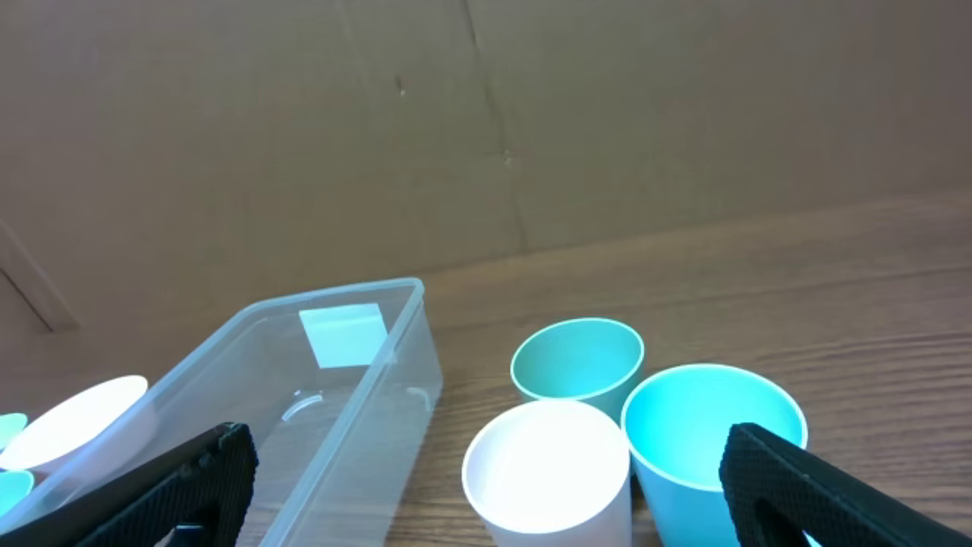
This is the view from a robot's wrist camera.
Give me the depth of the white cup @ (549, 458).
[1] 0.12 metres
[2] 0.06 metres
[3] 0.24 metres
3
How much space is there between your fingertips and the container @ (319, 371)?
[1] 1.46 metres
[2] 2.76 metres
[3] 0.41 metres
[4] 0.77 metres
3
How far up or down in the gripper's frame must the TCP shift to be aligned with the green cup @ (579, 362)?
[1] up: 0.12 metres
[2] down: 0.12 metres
2
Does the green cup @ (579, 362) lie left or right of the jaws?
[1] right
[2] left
1
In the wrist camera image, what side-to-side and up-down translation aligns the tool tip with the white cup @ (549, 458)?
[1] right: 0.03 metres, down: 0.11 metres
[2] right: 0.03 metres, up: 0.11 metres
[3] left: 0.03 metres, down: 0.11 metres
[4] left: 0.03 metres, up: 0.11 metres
1
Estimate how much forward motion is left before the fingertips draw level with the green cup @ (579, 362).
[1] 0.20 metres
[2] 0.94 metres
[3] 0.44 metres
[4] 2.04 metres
1
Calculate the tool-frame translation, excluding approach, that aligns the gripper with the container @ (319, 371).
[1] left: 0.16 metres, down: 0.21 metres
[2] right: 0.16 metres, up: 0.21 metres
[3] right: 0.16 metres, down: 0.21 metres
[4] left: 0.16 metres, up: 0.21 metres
1
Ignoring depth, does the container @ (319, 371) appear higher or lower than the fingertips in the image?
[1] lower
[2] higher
2
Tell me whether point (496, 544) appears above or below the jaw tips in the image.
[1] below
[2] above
1
